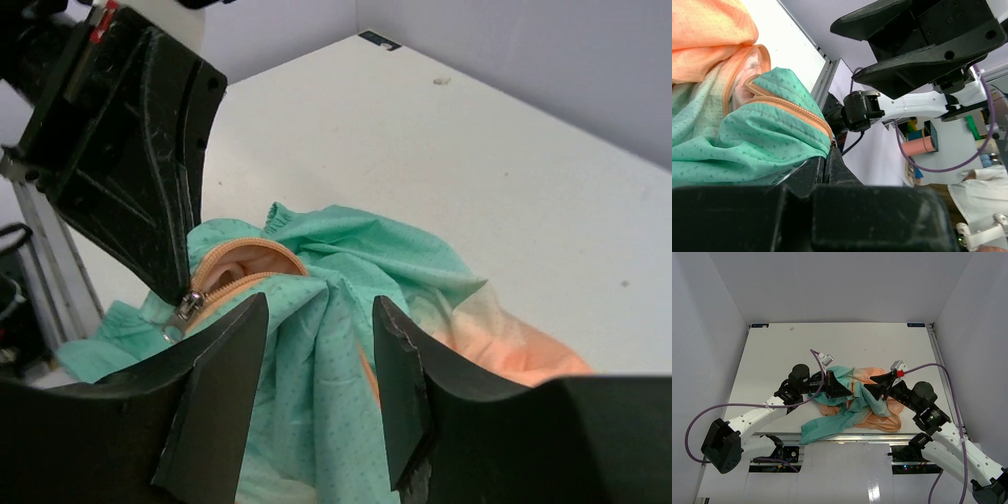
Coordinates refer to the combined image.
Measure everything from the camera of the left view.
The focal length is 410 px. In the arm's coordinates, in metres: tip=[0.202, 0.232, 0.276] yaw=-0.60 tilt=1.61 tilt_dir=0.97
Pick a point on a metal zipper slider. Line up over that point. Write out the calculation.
Metal zipper slider: pixel (187, 308)
Where the gripper would land: (349, 484)
Gap right in the image ≈ -0.064 m
Gap up in the image ≈ 0.019 m
Image right, in the arm's axes = (cos(yaw), sin(yaw)) = (cos(-0.60), sin(-0.60)) = (0.825, -0.565)
Image up, in the arm's axes = (-sin(yaw), cos(yaw)) = (0.565, 0.825)
Move = gap right × image right + gap up × image up = -0.064 × (0.825, -0.565) + 0.019 × (0.565, 0.825) = (-0.042, 0.052) m
New position = tip + move = (0.202, 0.232) + (-0.042, 0.052) = (0.160, 0.284) m
Length of the move = √((-0.042)² + 0.052²) = 0.067 m
Lined up before the move (within 0.02 m)? 0.067 ≥ 0.02, so no
